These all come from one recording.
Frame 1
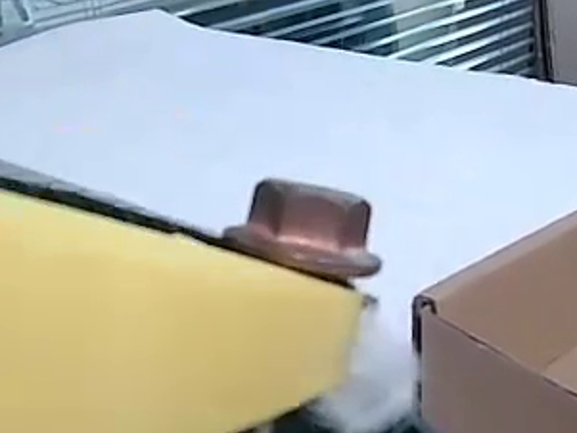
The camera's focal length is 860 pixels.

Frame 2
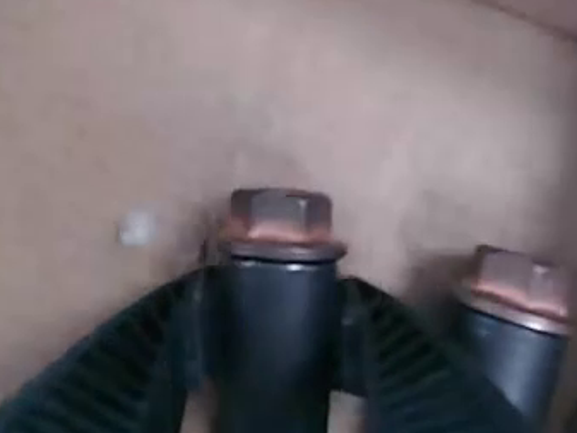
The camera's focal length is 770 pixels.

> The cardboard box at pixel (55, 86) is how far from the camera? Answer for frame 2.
~13.2 centimetres
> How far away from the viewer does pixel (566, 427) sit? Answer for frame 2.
~13.2 centimetres
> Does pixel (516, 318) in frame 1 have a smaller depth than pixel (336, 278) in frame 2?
Nope
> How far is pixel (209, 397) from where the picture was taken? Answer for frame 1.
~8.9 centimetres
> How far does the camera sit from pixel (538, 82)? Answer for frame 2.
~13.1 centimetres
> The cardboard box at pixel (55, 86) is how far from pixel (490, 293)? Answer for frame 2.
~8.0 centimetres
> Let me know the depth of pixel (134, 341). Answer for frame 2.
~10.9 centimetres
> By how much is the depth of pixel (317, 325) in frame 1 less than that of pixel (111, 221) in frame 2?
2.6 centimetres
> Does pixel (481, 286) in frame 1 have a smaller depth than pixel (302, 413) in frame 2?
Nope
